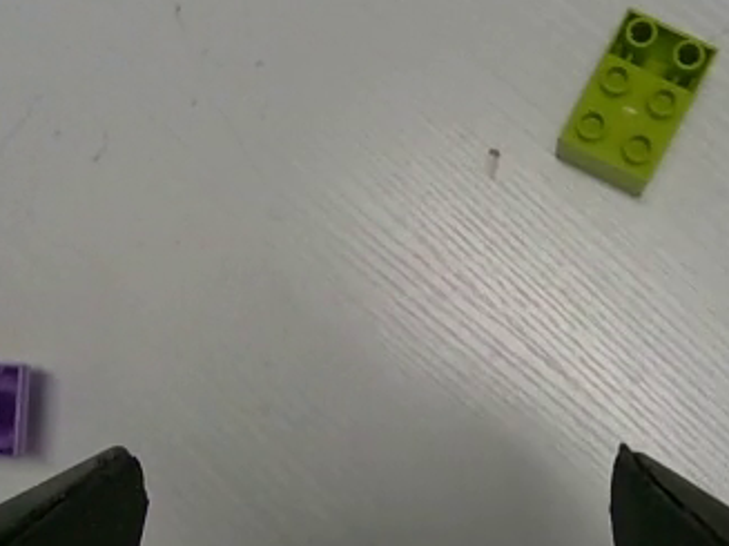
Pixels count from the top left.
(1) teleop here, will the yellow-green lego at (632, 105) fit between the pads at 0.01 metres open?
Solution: no
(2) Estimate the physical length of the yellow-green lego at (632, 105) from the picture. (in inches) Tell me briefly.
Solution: The length of the yellow-green lego at (632, 105) is about 2.0 inches.
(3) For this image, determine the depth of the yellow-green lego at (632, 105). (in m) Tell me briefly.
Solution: Looking through the camera, the yellow-green lego at (632, 105) is about 0.270 metres away.
